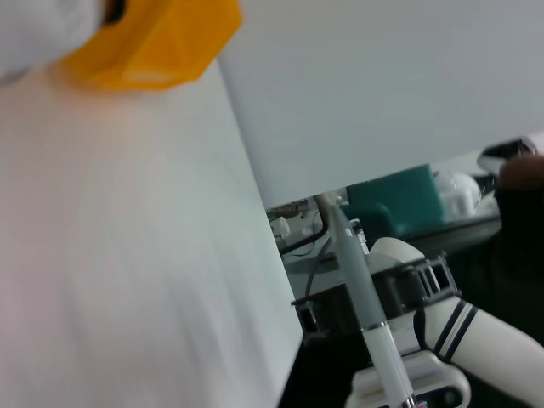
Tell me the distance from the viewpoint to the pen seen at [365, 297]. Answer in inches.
15.7

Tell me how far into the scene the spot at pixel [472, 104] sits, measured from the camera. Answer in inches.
28.9

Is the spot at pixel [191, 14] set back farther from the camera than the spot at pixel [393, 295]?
Yes

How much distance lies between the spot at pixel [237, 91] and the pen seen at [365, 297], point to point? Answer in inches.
19.7

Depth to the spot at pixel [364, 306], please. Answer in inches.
15.6

